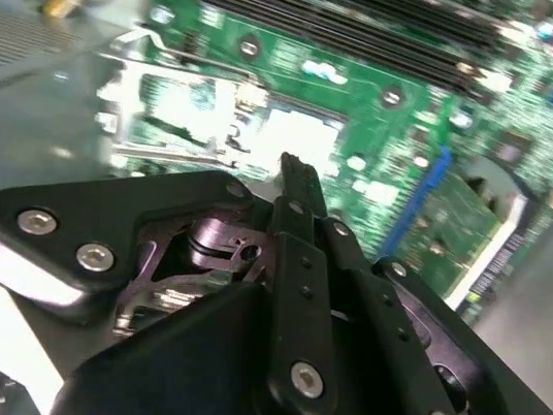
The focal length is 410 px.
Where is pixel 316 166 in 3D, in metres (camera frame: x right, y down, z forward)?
(0.022, -0.022, 0.224)

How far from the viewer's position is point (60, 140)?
0.506ft

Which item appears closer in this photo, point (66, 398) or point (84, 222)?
point (66, 398)

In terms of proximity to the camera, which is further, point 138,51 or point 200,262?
point 138,51

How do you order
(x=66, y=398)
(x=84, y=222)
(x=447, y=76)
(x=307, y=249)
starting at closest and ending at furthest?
(x=66, y=398) → (x=84, y=222) → (x=307, y=249) → (x=447, y=76)

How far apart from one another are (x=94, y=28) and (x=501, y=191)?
194 mm

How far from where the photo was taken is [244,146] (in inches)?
8.67

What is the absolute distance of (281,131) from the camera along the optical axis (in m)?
0.214

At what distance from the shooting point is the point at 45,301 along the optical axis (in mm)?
67

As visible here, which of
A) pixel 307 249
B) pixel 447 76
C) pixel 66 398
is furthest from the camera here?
pixel 447 76

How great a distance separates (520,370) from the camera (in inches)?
9.87

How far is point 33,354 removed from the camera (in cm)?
6.6

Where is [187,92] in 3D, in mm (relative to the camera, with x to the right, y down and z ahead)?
(-46, -59, 209)

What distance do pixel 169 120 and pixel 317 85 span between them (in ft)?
0.261

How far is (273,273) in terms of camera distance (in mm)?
87

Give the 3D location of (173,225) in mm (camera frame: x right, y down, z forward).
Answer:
(-25, 4, 98)

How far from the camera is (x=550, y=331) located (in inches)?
9.47

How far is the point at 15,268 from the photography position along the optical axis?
0.215ft

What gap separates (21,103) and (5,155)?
0.053 ft

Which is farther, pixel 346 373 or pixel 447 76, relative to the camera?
pixel 447 76

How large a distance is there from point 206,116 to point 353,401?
0.563 ft

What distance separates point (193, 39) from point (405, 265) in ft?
0.475
